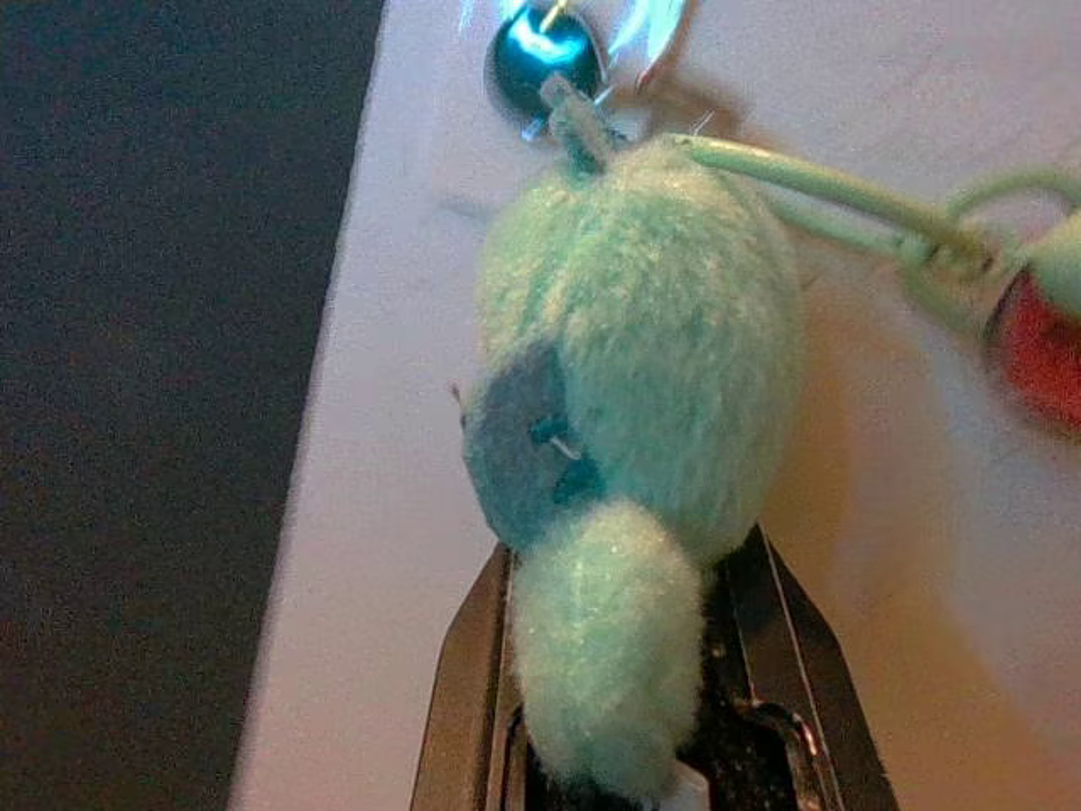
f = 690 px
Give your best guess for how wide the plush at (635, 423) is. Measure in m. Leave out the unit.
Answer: 0.035
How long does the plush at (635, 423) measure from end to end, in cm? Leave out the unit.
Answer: 6.6
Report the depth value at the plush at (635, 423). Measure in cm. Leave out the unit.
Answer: 6.9
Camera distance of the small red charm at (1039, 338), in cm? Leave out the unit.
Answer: 7.9
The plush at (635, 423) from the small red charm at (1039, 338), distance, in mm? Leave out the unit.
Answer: 50
